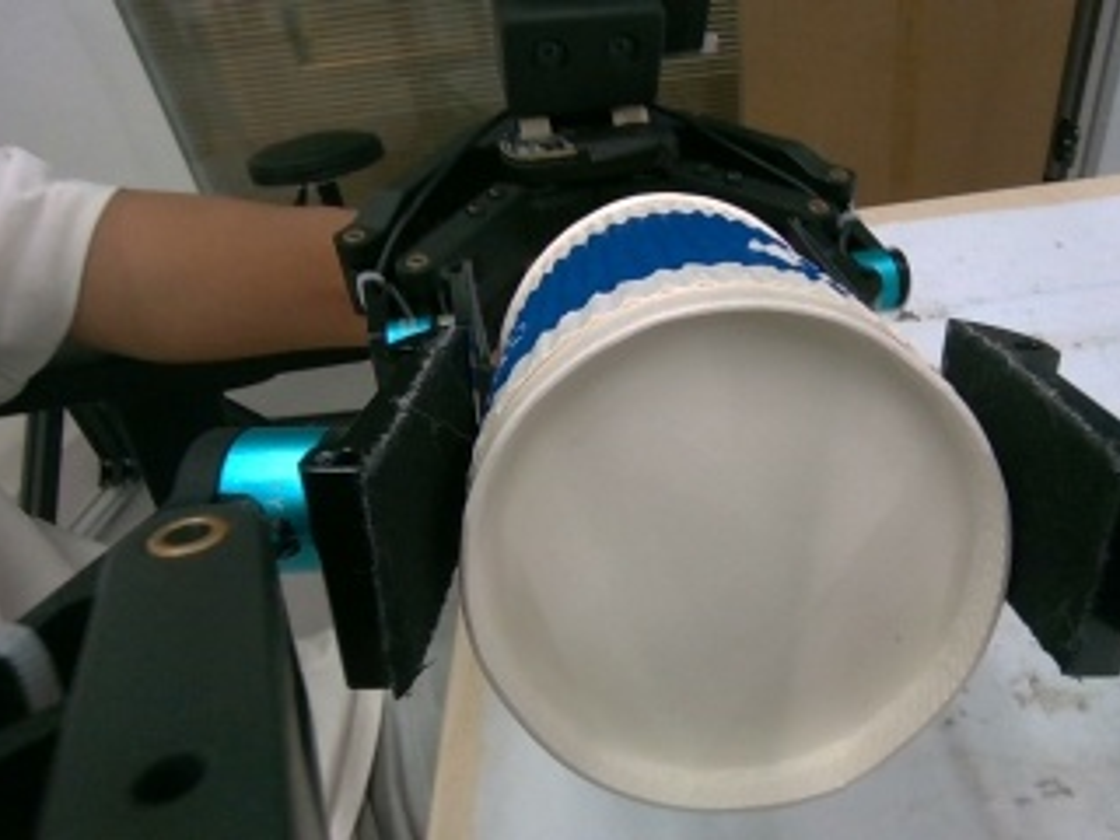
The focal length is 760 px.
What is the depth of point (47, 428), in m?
1.121
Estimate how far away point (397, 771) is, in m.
0.327
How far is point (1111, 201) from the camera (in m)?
0.543
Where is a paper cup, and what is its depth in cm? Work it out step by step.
Location: (736, 526)
Edge pixels: (511, 711), (890, 332)
Span in the image = √((890 - 511)² + (711 - 332)²) = 536 px
Physical span ≈ 5.7 cm
Distance from the camera = focal length × physical span / span in the image = 760 × 5.7 / 536 = 8.1 cm
